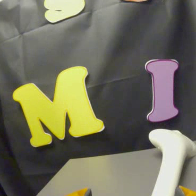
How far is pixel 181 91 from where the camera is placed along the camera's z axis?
0.65 metres

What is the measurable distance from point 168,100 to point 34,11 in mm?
841

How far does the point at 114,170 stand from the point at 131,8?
28.12 inches

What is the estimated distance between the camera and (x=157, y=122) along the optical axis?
0.68 metres

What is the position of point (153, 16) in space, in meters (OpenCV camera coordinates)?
(0.209, -0.415, 0.636)

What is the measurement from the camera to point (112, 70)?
2.250 feet

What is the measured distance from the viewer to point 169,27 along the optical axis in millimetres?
622

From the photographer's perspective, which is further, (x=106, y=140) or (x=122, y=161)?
(x=106, y=140)

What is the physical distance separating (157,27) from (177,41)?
10.5 cm

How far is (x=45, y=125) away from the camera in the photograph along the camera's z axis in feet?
2.34

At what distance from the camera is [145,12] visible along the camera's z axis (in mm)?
640

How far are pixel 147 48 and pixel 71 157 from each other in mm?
622

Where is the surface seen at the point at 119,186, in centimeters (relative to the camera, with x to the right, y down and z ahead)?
(3.2, 17.6, 26.1)

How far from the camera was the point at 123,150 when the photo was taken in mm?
696

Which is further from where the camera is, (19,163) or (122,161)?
(19,163)

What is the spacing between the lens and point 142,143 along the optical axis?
0.69 meters

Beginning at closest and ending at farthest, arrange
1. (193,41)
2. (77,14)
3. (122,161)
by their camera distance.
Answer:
(122,161) → (193,41) → (77,14)
